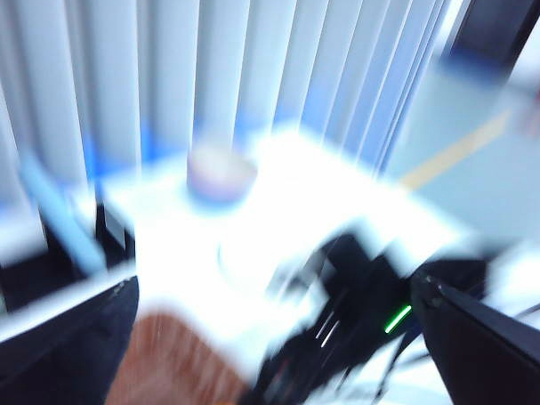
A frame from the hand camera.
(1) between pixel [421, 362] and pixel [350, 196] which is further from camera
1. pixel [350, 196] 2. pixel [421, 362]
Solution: 1
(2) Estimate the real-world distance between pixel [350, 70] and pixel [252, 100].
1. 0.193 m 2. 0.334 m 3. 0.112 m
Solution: 2
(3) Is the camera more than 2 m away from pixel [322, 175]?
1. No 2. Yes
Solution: 1
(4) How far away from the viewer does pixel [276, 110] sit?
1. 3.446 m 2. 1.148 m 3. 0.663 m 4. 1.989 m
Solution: 2
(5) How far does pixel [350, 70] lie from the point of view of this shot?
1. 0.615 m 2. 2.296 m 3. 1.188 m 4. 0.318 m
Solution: 3
